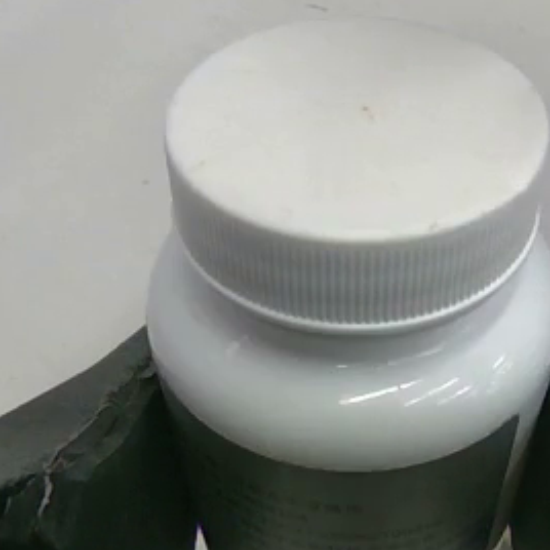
| the cap near (358, 156) - width (centimetres) | 3.4 |
| the bottle near (351, 315) camera depth (centimetres) | 7.5 |
